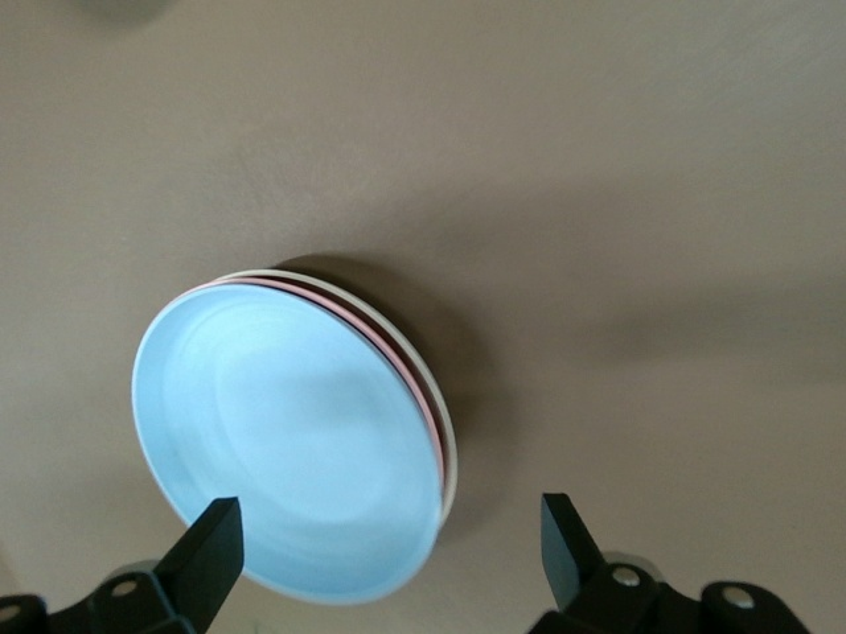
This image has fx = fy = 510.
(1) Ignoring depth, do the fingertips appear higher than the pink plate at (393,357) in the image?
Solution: no
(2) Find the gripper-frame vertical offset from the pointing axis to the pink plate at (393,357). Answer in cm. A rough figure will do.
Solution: up by 3 cm
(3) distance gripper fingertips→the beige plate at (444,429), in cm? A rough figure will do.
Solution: 10 cm
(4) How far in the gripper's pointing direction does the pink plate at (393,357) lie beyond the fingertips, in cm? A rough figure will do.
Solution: 8 cm
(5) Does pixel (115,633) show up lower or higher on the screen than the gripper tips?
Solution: lower
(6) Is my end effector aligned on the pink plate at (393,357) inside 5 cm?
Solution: yes
